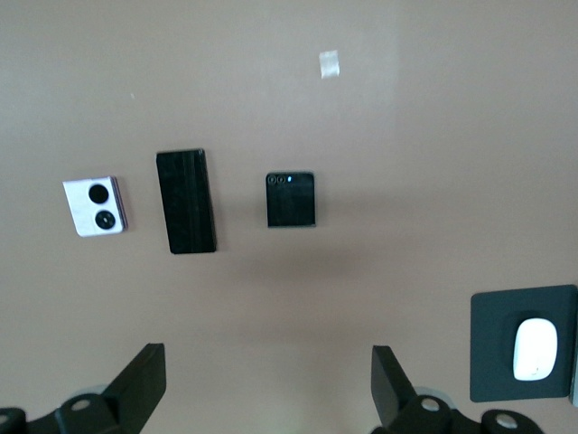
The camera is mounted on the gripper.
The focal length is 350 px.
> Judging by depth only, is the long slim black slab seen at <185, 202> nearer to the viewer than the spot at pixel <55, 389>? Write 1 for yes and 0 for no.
1
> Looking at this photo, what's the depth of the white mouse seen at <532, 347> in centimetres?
55
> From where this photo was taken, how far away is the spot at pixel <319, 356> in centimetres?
59
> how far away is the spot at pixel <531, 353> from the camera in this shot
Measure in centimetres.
55
